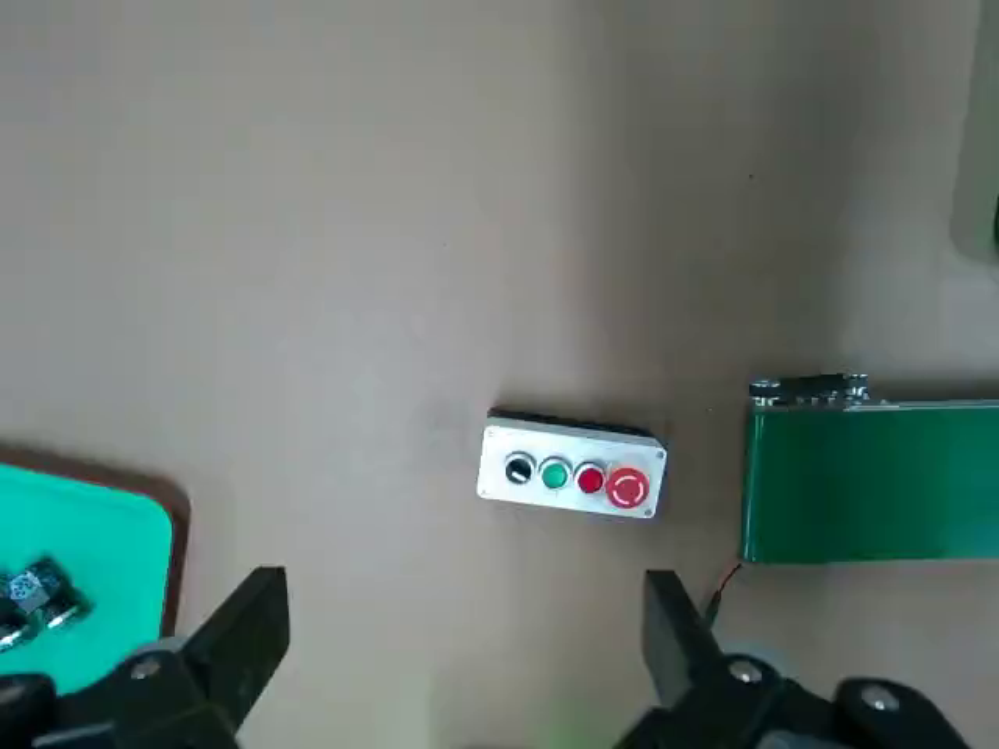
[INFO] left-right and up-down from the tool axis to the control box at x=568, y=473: 6.3cm to the right; 8.2cm down.
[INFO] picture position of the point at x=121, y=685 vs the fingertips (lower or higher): Lower.
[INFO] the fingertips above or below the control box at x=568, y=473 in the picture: Below.
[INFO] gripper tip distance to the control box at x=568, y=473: 40.6cm.
